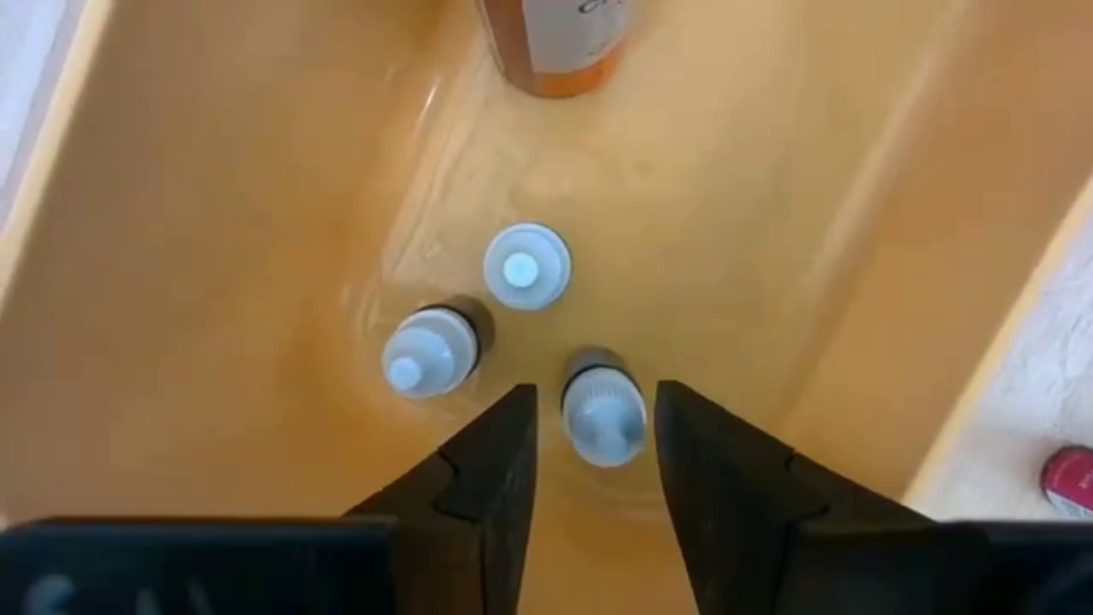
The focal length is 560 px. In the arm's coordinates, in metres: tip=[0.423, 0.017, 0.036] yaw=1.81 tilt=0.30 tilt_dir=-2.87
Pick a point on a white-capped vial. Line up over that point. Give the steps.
White-capped vial: at (602, 410)
Spot straight below the gripper: (602, 409)
Offset right in the image ≈ -0.001 m
Offset up in the image ≈ 0.001 m
Image right, in the arm's axes = (cos(yaw), sin(yaw)) = (cos(1.81), sin(1.81)) = (-0.237, 0.972)
Image up, in the arm's axes = (-sin(yaw), cos(yaw)) = (-0.972, -0.237)
Move = offset right · image right + offset up · image up = -0.001 · (-0.237, 0.972) + 0.001 · (-0.972, -0.237) = (-0.001, -0.001) m
Goal = tip + move = (0.423, 0.017) + (-0.001, -0.001) = (0.422, 0.016) m
Length of the move = √((-0.001)² + (-0.001)²) = 0.001 m
Already lined up (within 0.02 m)? 0.001 < 0.02, so yes
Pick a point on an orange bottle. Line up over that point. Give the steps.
Orange bottle: at (555, 41)
Spot straight below the gripper: (602, 409)
Offset right in the image ≈ -0.009 m
Offset up in the image ≈ 0.070 m
Image right, in the arm's axes = (cos(yaw), sin(yaw)) = (cos(1.81), sin(1.81)) = (-0.237, 0.972)
Image up, in the arm's axes = (-sin(yaw), cos(yaw)) = (-0.972, -0.237)
Move = offset right · image right + offset up · image up = -0.009 · (-0.237, 0.972) + 0.070 · (-0.972, -0.237) = (-0.066, -0.025) m
Goal = tip + move = (0.423, 0.017) + (-0.066, -0.025) = (0.357, -0.008) m
Length of the move = √((-0.066)² + (-0.025)²) = 0.071 m
Already lined up (within 0.02 m)? 0.071 ≥ 0.02, so no
